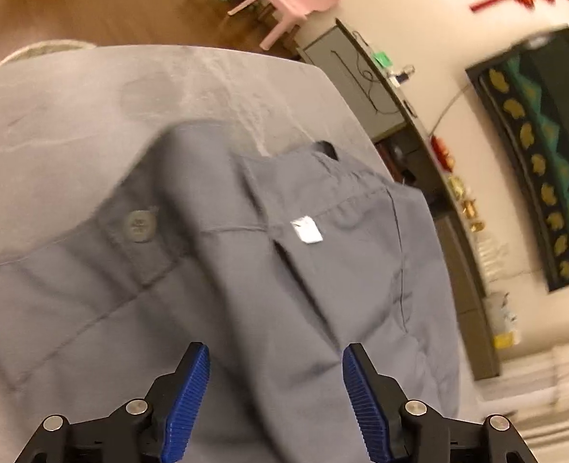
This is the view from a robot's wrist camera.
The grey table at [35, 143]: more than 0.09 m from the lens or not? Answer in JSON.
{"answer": true}
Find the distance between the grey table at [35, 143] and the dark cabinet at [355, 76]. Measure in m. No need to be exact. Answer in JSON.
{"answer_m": 1.5}
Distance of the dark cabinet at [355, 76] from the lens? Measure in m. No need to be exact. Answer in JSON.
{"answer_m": 1.4}
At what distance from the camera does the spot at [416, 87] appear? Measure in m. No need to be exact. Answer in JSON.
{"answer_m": 1.5}
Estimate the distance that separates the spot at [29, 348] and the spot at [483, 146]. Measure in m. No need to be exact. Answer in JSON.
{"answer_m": 1.9}
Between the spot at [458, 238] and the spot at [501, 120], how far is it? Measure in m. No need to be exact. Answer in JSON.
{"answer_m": 0.7}
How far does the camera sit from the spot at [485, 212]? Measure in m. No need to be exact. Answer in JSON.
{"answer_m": 1.5}
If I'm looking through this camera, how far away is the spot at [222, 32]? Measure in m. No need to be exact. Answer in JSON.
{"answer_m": 1.4}
